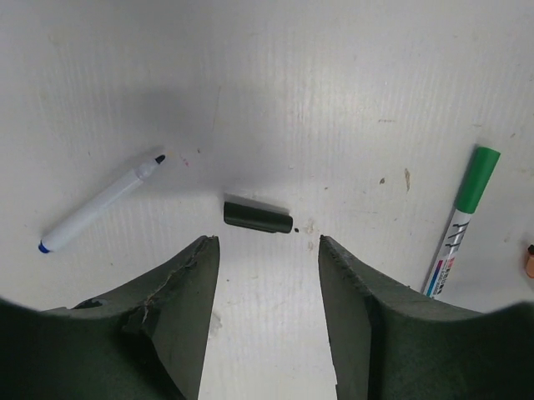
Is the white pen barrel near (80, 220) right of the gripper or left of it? left
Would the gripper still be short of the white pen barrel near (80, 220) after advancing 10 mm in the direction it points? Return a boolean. true
